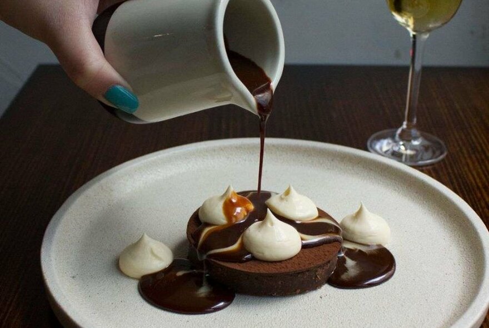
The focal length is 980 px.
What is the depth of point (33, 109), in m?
0.88
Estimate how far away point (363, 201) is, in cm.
69.1
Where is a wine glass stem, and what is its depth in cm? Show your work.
Position in the image: (413, 88)
Endpoints: (407, 140), (419, 33)
Span in the image = sqrt((419 - 407)^2 + (140 - 33)^2) = 108 px
Real span: about 8.7 cm
Distance from the camera = focal length * real span / span in the image = 980 * 8.7 / 108 = 78.9 cm
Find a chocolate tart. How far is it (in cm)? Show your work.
Position in the image: (270, 272)
Endpoints: (189, 258), (332, 271)
Span in the image = sqrt((332 - 189)^2 + (271 - 258)^2) = 144 px
Real span: about 8.7 cm
Distance from the camera = focal length * real span / span in the image = 980 * 8.7 / 144 = 59.2 cm
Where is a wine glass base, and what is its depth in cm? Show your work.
Position in the image: (408, 148)
Endpoints: (367, 142), (446, 153)
Span in the image = sqrt((446 - 367)^2 + (153 - 142)^2) = 80 px
Real span: about 6.5 cm
Distance from the camera = focal length * real span / span in the image = 980 * 6.5 / 80 = 79.6 cm
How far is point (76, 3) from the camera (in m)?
0.56
